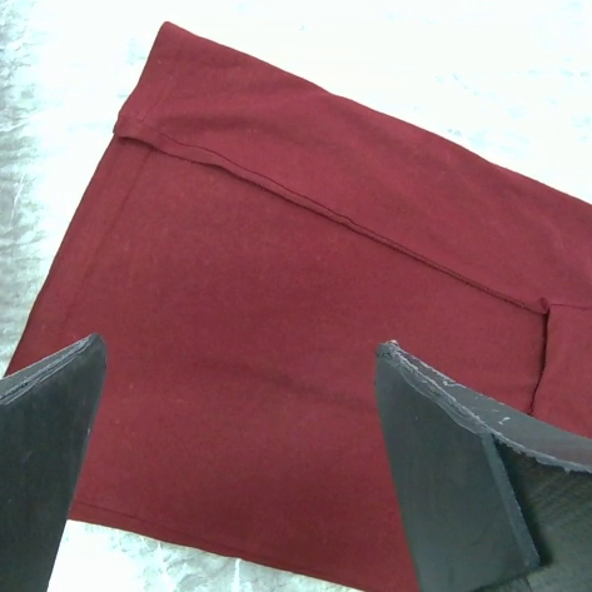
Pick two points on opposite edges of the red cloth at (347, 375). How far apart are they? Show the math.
Actual size ≈ 35.6 cm
Opposite edges: (268, 563), (447, 141)
Apparent size = √((447 − 268)² + (563 − 141)²) = 458 px
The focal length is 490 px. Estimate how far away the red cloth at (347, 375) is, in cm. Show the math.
Depth = focal length × actual size / apparent size = 490 × 35.6 / 458 = 38.1 cm
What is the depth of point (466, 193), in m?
0.408
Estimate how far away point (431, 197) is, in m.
0.401
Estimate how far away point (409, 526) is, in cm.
11.6
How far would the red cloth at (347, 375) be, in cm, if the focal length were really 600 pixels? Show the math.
Depth = focal length × actual size / apparent size = 600 × 35.6 / 458 = 46.6 cm
